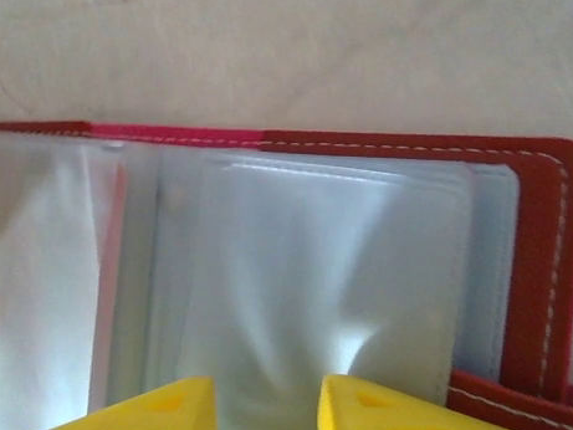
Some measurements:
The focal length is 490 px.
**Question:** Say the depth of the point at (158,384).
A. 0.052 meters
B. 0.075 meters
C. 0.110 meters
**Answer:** C

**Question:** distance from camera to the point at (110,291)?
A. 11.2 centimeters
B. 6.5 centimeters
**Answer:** A

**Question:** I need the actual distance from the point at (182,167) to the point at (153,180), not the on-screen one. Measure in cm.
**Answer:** 0.8 centimeters

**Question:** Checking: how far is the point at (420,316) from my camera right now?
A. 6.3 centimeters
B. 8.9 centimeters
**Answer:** B

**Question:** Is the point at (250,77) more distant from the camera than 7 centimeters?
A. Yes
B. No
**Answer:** A

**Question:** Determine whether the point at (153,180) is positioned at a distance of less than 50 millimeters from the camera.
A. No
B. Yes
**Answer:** A

